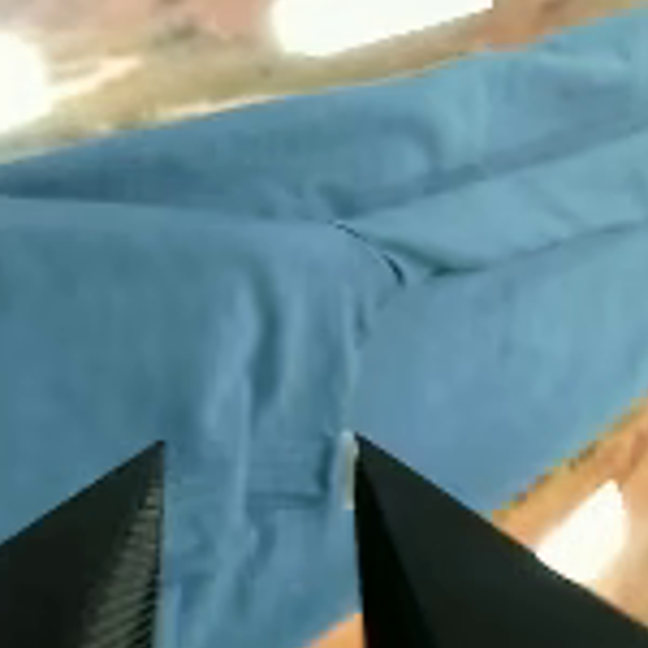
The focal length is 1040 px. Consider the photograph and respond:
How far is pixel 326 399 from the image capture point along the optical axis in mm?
361

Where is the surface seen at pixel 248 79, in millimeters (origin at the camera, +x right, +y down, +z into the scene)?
(-29, -95, 404)

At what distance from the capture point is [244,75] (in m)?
0.40

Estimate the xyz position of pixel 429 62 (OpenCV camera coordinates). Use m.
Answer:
(0.049, -0.121, 0.485)

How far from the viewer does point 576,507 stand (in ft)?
1.85

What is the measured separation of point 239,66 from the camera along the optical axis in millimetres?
401

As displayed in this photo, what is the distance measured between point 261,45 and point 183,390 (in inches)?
6.26

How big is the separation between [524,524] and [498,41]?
0.24 m

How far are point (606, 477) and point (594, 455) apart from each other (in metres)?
0.02

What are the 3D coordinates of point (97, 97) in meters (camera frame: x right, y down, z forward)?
(-0.078, -0.078, 0.353)

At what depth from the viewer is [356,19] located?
45.0 cm

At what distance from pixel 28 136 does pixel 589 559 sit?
38.6cm

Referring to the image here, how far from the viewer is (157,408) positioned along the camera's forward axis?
12.56 inches

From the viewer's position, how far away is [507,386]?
0.46 meters

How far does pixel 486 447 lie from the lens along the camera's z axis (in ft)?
1.48

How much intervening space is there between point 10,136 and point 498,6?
0.29 meters

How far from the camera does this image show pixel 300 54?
42.4cm
